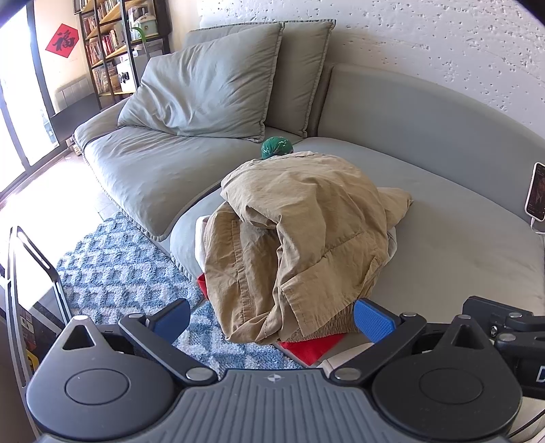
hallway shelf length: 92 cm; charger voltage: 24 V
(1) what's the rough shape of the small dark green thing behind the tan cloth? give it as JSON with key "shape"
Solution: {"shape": "round"}
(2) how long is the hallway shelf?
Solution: 92 cm
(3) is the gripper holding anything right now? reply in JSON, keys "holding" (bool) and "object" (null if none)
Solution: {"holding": false, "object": null}
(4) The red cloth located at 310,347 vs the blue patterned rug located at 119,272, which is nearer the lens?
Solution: The red cloth.
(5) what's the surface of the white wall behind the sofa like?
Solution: rough painted brick
